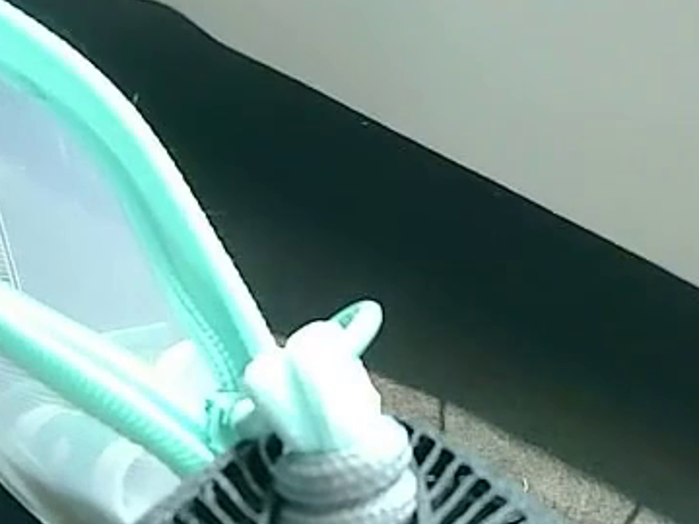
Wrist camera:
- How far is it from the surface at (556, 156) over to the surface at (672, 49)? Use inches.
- I get 3.2 inches.
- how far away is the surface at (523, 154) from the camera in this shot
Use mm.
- That's 450 millimetres.
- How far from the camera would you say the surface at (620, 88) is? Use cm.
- The camera is 40.3 centimetres from the surface at (620, 88).
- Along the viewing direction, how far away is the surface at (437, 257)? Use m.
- 0.457 metres or so.
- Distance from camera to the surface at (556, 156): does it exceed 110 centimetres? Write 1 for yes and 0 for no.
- 0
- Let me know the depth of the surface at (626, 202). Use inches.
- Close to 17.3 inches.
